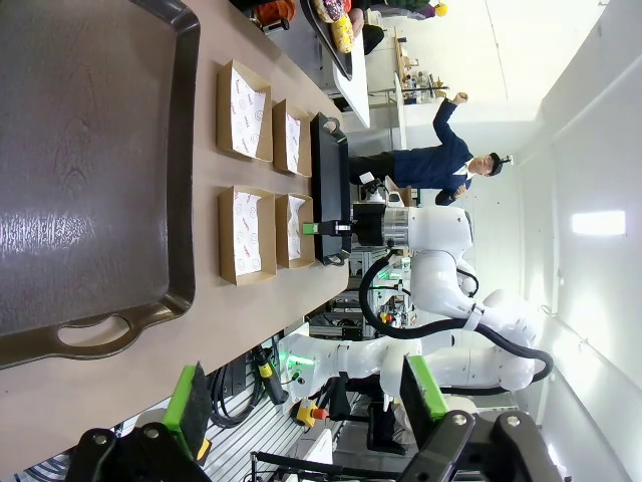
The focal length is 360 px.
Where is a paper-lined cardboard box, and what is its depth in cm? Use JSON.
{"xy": [233, 226], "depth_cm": 50.8}
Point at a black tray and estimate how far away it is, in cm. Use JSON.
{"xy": [98, 72], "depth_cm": 28.5}
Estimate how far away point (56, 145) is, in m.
0.251
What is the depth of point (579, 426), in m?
2.233
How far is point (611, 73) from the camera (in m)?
1.599
